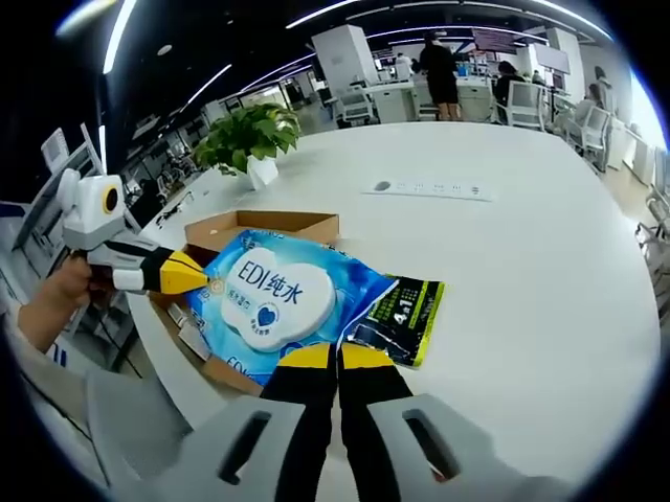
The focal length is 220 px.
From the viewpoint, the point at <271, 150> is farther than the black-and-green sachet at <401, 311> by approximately thirty-eight centimetres.
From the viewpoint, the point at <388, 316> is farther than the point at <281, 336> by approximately thirteen centimetres.
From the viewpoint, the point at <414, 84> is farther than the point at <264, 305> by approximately two hundred centimetres.
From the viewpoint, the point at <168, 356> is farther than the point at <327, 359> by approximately twenty-one centimetres.
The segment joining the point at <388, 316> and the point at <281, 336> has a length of seventeen centimetres.
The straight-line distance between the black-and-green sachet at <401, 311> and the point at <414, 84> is three hundred four centimetres.
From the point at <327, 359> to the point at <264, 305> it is seven centimetres.
